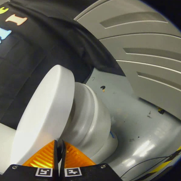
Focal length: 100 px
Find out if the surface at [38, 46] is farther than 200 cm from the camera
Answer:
Nope.
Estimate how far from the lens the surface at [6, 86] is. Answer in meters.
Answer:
0.735 m.
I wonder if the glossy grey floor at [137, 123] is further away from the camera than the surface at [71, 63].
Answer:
Nope.
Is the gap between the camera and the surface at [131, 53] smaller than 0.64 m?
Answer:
Yep.
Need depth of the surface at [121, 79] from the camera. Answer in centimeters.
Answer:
73.5 cm.
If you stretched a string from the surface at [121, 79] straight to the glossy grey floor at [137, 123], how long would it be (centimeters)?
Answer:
39.1 cm.
